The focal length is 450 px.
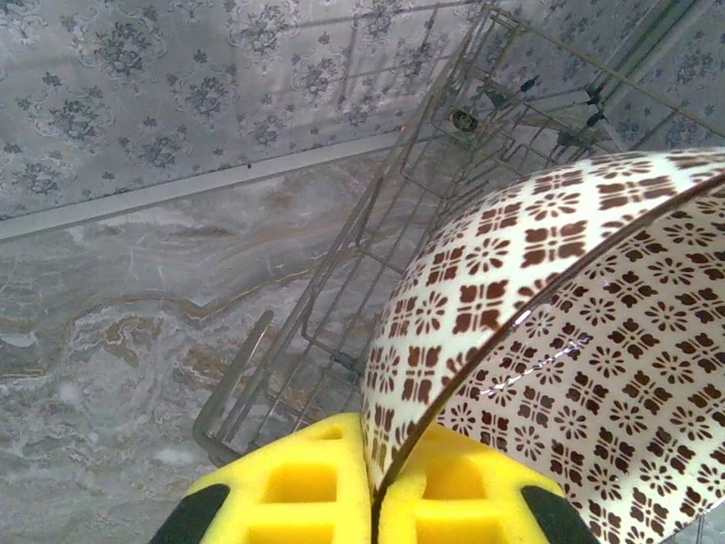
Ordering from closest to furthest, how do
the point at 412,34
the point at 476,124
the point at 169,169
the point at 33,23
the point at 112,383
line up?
1. the point at 33,23
2. the point at 112,383
3. the point at 412,34
4. the point at 169,169
5. the point at 476,124

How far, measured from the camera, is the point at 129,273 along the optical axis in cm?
44.5

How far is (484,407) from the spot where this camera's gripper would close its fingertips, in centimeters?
5.7

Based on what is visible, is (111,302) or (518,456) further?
(111,302)

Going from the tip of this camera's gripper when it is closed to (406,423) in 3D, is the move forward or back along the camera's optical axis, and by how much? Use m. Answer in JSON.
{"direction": "back", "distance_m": 0.032}

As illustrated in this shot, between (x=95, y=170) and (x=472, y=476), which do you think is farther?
(x=95, y=170)

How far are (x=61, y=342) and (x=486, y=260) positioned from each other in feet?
1.513

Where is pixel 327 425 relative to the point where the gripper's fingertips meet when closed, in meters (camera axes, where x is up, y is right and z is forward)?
(0.007, -0.009, -0.011)

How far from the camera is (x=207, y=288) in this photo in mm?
454

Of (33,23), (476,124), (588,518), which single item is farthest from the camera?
(476,124)

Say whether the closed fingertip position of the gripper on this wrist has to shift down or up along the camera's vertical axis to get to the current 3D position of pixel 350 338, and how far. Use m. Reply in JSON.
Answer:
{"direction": "down", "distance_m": 0.033}

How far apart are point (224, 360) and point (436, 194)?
0.311 meters

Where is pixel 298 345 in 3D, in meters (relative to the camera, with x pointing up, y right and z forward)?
(-0.073, -0.070, 0.449)

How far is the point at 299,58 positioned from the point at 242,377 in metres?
0.314

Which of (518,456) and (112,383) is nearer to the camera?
(518,456)

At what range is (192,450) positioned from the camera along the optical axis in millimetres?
394

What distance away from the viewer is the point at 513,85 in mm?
624

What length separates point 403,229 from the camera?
0.521 m

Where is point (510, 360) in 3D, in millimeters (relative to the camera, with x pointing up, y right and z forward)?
(-28, 45, 139)

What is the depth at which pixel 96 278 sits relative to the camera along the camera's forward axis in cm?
43.7

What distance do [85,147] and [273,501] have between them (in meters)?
0.465

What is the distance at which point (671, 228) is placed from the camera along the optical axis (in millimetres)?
107

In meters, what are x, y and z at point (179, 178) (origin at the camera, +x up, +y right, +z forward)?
(0.109, -0.218, 0.512)

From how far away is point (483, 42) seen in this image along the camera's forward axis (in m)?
0.494

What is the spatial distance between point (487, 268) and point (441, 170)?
0.526 metres

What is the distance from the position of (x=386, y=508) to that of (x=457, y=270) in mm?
36

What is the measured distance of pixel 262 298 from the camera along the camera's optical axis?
460 mm
